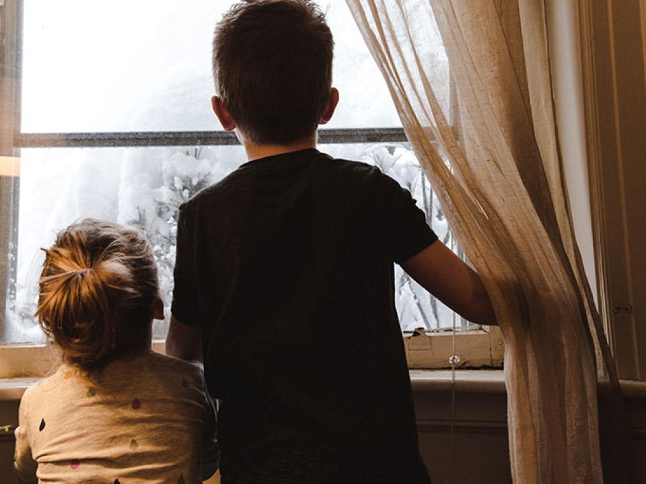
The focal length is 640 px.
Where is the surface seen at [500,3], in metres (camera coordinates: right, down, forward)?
(0.28, -0.37, 1.01)

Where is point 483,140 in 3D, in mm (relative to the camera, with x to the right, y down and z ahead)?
(246, -156, 985)

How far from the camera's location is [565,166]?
1.25 meters

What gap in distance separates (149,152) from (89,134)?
14 centimetres

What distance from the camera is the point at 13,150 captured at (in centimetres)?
132

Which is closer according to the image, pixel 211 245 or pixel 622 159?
pixel 211 245

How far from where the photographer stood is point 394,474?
0.84 m

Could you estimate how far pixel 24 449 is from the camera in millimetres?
957

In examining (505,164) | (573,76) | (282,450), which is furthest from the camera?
(573,76)

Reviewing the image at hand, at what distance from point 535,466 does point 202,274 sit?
21.8 inches

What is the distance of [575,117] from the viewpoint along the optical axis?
1188 millimetres

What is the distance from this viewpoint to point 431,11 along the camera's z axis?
1.02 meters

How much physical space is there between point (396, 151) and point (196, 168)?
421 mm

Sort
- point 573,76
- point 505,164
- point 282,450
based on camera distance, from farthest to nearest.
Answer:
point 573,76 > point 505,164 > point 282,450

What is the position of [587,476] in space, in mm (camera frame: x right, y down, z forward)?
(383, 342, 938)

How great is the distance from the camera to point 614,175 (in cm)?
110

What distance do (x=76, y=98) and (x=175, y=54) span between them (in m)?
0.23

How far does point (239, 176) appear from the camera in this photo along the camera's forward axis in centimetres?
90

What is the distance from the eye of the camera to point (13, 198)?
131 cm

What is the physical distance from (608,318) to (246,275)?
63cm

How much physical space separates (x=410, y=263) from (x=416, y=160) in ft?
1.66

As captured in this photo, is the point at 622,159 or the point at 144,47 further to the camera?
the point at 144,47

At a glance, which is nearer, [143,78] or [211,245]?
[211,245]
